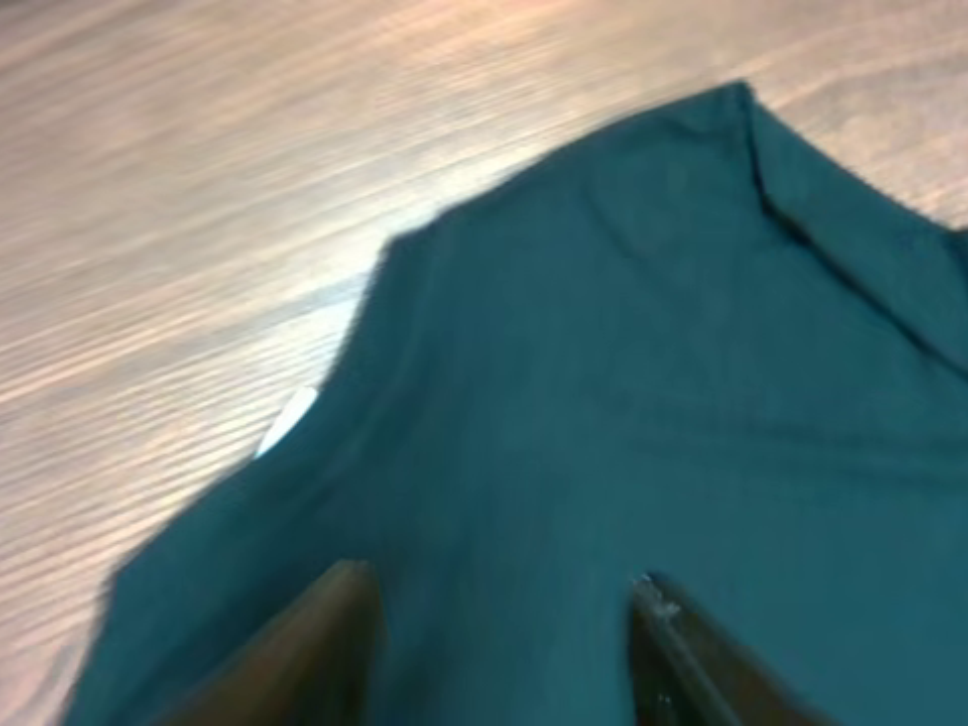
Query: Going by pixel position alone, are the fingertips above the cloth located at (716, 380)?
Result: nope
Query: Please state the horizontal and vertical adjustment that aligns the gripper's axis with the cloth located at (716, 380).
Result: 8.9 cm to the right, 5.5 cm down
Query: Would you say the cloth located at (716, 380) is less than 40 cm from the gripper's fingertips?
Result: yep
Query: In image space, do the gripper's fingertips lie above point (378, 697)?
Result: yep
